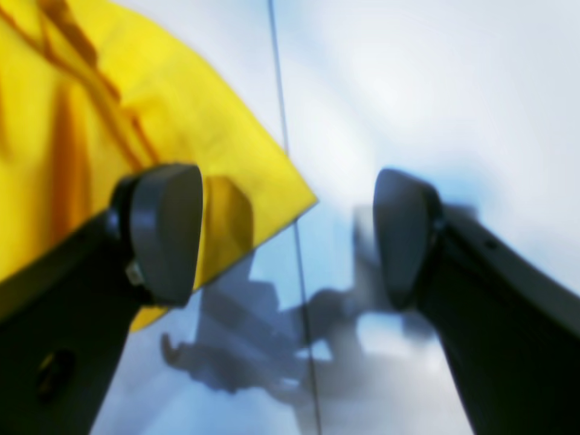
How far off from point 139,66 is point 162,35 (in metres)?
0.018

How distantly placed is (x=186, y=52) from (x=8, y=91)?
0.094 meters

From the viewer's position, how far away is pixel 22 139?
0.528 feet

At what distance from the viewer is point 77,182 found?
0.546 feet

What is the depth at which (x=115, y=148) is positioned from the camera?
0.161m

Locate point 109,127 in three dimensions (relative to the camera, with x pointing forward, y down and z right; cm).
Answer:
(16.1, -4.4, -8.9)

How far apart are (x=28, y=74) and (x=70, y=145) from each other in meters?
0.040

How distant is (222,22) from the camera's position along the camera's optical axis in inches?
5.90

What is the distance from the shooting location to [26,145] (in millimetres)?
161

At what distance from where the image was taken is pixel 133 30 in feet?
0.519

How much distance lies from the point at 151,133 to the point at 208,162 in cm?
3.4

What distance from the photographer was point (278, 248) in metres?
0.150

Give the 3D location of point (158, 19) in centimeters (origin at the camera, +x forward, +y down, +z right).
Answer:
(15.7, -9.5, -6.3)

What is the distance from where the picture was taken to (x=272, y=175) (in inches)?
5.83

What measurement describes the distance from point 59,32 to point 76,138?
0.175ft

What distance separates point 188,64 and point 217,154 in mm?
44

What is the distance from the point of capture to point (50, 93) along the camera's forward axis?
16.0 centimetres

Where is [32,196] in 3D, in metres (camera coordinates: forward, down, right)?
(0.163, -0.011, -0.129)
